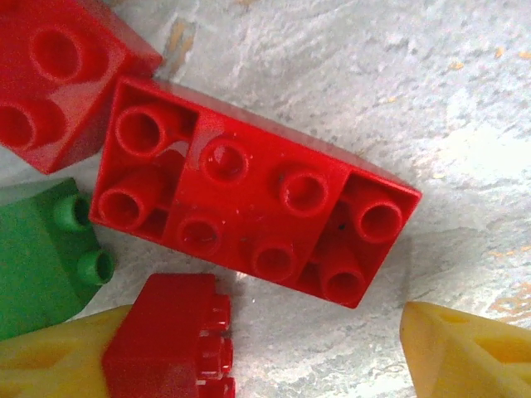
Q1. If the wrist rolled 180 degrees so the camera is upside down, would the green brick at x=46, y=258 show up to the right or left of the big red brick at x=249, y=203?
Options: left | right
A1. right

Q2. If y increases upward from the bottom of the image, is the y of the big red brick at x=249, y=203 minus the y of the smaller red brick at x=171, y=336 negative or positive?
Options: negative | positive
A2. positive

Q3. From this camera angle, which side of the smaller red brick at x=171, y=336 should you avoid searching to find the green brick at x=46, y=258: right or left?
Options: right | left
A3. right

Q4. After mirroring the image left-to-right, which would appear higher, the smaller red brick at x=171, y=336 or the green brick at x=46, y=258?
Options: the smaller red brick | the green brick
A4. the green brick

